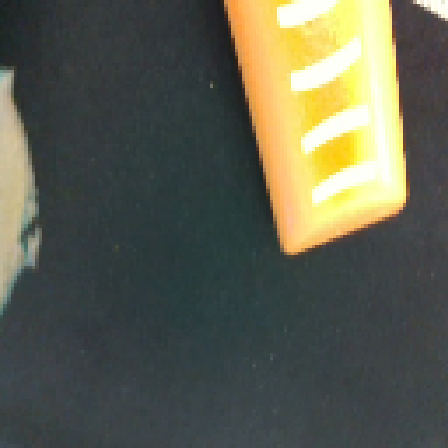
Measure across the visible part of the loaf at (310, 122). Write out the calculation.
Actual size: about 4.5 cm
Edge pixels: (254, 128), (401, 114)
Apparent size = sqrt((401 - 254)^2 + (128 - 114)^2) = 148 px
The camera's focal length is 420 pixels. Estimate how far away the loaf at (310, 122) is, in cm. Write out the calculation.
Distance = focal length * actual size / apparent size = 420 * 4.5 / 148 = 12.8 cm
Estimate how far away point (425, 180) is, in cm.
15.9
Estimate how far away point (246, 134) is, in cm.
15.3
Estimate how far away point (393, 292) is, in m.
0.177
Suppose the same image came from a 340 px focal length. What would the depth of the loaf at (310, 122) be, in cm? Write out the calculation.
Distance = focal length * actual size / apparent size = 340 * 4.5 / 148 = 10.3 cm
